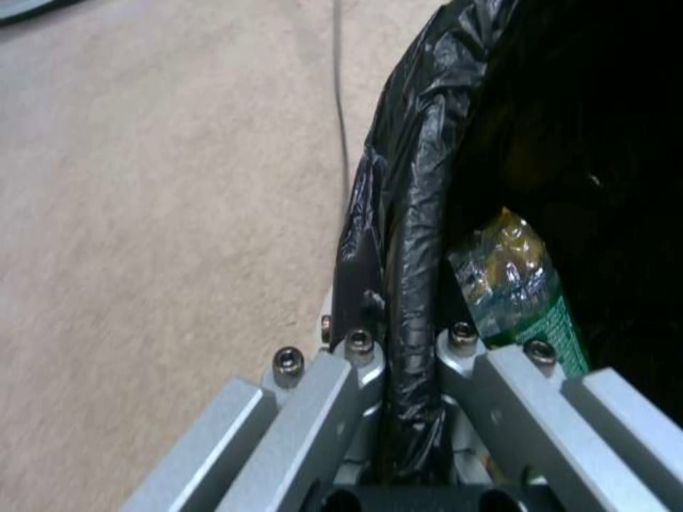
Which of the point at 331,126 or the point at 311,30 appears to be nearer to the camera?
the point at 331,126

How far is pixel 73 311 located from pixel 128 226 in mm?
130

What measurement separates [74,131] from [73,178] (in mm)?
110

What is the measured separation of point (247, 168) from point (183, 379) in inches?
11.30

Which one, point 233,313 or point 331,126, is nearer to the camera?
point 233,313

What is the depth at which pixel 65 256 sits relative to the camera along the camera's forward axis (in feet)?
1.928

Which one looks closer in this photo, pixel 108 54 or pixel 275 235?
pixel 275 235

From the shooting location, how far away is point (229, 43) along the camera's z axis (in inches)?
31.05

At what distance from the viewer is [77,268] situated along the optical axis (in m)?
0.573

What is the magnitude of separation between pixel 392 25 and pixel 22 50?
0.934 meters

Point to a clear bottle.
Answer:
[519,284]

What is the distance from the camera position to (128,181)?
642 mm

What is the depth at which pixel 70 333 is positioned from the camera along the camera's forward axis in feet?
1.722

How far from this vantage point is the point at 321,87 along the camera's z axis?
687 millimetres

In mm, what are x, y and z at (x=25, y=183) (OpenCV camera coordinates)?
(-616, -113, 675)

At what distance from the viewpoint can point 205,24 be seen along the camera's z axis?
32.85 inches

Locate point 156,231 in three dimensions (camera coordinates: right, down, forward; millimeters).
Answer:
(-310, -36, 585)

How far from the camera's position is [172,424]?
0.450 meters
